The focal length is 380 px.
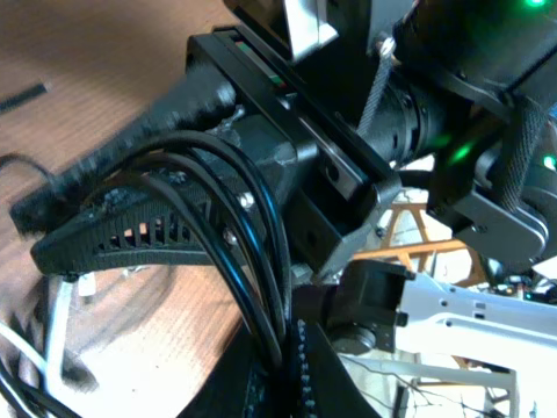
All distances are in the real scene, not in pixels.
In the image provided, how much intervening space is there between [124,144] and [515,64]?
0.466ft

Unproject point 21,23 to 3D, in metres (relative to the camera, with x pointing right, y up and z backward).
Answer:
(-0.206, 0.148, -0.301)

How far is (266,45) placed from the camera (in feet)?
0.472

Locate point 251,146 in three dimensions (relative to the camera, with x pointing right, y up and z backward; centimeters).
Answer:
(-0.8, 1.9, -11.4)

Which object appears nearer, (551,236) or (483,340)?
(551,236)

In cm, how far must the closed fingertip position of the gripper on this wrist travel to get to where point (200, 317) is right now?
31.4

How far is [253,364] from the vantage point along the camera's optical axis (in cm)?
7.4

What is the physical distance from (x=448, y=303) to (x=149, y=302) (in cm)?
27.3

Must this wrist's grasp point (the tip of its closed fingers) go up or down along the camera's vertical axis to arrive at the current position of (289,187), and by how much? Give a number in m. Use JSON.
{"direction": "up", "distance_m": 0.041}

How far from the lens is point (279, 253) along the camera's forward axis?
0.093 meters

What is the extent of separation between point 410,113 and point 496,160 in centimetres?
4.6

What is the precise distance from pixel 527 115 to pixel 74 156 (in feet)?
1.049

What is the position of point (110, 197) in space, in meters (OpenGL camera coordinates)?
(-0.049, 0.003, -0.111)

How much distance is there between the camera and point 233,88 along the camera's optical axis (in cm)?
13.0

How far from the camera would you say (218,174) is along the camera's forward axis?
110mm

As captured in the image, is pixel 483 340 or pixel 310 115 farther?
pixel 483 340

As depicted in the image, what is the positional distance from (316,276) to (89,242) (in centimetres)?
7.9

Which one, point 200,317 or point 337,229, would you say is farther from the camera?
point 200,317

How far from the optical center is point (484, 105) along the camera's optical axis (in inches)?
6.05

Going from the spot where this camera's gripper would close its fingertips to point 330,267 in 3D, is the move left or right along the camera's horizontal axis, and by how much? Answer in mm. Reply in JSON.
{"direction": "right", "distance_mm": 19}

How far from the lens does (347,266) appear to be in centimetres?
38.9

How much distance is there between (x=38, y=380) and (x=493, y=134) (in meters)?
0.332

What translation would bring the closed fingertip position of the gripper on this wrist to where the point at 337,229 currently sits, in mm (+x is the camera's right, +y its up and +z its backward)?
(19, 27, -30)

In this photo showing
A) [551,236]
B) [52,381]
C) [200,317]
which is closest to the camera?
[551,236]

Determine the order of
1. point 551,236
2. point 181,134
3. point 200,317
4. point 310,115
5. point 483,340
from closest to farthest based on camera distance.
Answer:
point 181,134
point 310,115
point 551,236
point 483,340
point 200,317

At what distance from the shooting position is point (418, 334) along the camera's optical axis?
0.336 metres

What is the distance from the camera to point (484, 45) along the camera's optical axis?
0.446ft
